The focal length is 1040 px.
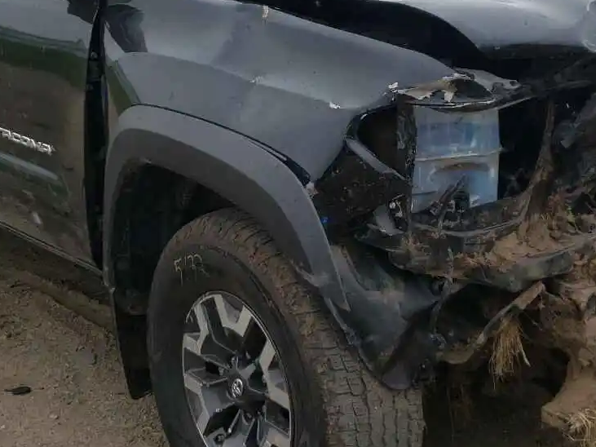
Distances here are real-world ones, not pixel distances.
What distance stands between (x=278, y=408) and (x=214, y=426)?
305mm

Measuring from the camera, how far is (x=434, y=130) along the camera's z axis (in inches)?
90.8

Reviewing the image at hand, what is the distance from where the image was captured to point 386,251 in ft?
7.61

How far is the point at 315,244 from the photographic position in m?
2.32

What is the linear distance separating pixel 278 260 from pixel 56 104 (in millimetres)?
1119

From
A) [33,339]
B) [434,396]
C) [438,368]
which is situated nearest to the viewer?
[438,368]

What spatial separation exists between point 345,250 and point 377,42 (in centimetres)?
48

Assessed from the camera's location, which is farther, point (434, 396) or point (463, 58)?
point (434, 396)

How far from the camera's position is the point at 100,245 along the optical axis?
3.31 meters

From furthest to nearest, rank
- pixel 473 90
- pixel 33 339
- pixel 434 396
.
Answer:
pixel 33 339 > pixel 434 396 > pixel 473 90

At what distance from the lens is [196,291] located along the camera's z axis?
111 inches

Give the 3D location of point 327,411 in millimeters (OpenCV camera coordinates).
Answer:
(70, 436, 2460)

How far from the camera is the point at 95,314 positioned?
4.48 meters

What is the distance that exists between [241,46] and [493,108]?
0.68m

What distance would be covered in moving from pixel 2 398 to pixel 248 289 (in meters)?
1.60

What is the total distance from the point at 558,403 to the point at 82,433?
171cm

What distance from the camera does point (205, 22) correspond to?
273 centimetres

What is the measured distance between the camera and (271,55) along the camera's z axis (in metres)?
2.52

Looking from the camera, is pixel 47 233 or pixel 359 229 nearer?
pixel 359 229

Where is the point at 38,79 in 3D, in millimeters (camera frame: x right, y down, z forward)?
(-825, -460, 3330)

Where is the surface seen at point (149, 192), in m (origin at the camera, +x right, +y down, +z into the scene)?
(-0.43, -0.09, 3.02)

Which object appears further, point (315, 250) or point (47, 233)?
point (47, 233)

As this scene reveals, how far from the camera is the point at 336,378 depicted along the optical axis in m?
2.45
